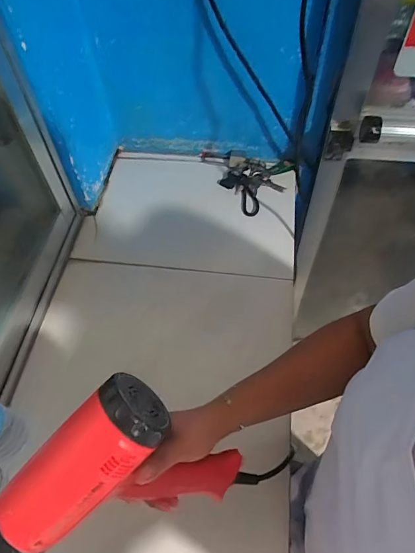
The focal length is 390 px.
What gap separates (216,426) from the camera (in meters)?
0.40

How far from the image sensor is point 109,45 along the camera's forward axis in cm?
69.2

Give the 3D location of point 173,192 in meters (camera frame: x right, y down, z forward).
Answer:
(-0.073, -0.179, 0.820)

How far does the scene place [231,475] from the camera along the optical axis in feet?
1.32

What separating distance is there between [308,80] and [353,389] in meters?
0.55

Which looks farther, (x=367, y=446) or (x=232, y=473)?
(x=232, y=473)

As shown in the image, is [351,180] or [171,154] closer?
[171,154]

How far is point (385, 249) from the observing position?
6.397 ft

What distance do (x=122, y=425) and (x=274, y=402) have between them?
19.4 cm

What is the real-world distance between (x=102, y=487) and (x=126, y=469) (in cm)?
2.4

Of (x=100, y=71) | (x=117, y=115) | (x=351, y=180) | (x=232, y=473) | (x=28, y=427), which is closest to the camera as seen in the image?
(x=232, y=473)

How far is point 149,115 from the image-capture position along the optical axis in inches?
31.81

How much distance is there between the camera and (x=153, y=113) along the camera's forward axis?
2.643 feet

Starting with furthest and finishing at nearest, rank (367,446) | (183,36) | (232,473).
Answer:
(183,36) → (232,473) → (367,446)

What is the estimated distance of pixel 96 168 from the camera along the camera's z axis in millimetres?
777

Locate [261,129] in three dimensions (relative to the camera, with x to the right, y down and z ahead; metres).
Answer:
(0.112, -0.306, 0.806)

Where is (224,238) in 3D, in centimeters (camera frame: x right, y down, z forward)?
(3.3, -7.5, 75.7)

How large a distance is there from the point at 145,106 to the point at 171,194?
0.18 meters

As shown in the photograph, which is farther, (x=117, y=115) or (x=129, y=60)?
(x=117, y=115)

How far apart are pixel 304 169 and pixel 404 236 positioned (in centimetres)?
135.4

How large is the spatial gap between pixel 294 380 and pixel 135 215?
1.641ft

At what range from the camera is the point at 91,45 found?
0.70 m

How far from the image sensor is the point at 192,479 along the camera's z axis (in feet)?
1.25
